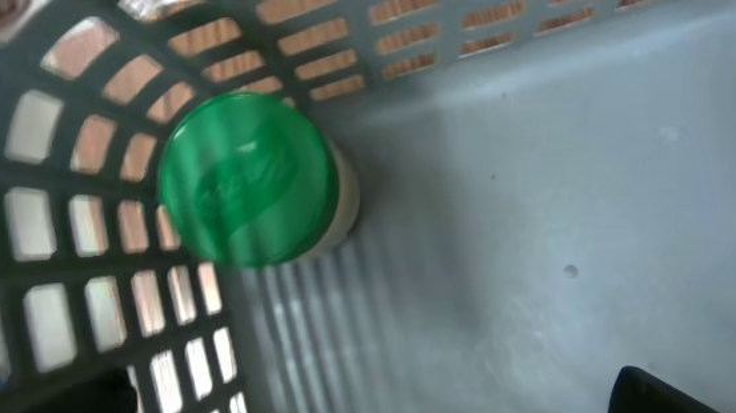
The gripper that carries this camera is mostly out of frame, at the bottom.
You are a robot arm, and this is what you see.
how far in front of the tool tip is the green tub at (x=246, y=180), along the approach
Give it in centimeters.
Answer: That'd be 8.1 cm.
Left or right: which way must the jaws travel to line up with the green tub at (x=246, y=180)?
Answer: Looks like left.
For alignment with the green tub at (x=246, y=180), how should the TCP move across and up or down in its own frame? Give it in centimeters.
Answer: Go 3.8 cm left and 2.2 cm up.
